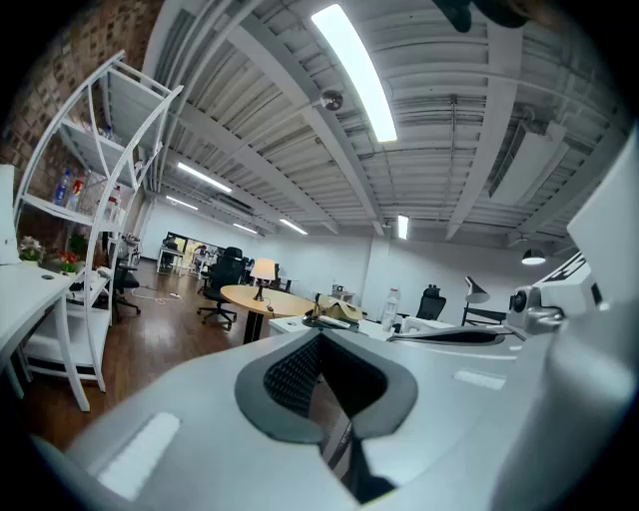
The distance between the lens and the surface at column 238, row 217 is 5.18 metres.
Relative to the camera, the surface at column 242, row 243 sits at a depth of 5.61 metres.
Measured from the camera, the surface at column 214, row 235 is 4.86 metres away.
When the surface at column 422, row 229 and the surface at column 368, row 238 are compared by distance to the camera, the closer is the surface at column 422, row 229.
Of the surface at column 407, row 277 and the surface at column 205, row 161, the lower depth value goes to the surface at column 205, row 161.
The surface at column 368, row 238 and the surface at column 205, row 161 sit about 5.12 metres from each other.
